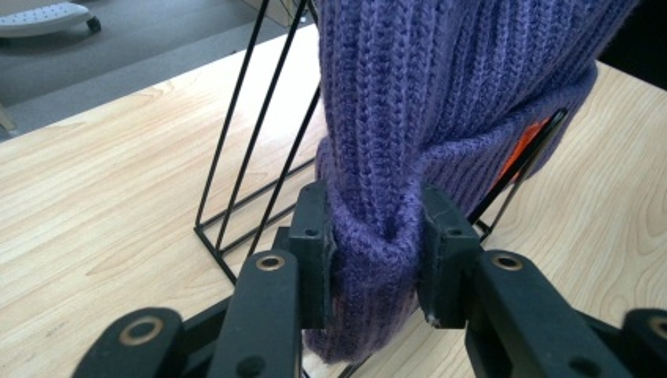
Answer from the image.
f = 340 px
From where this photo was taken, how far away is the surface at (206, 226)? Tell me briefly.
That's 27.8cm.
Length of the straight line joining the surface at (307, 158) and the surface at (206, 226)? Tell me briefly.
About 11.1cm apart.
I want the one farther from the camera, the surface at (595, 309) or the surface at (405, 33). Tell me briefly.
Looks like the surface at (595, 309).
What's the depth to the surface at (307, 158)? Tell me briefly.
Roughly 33.0cm.
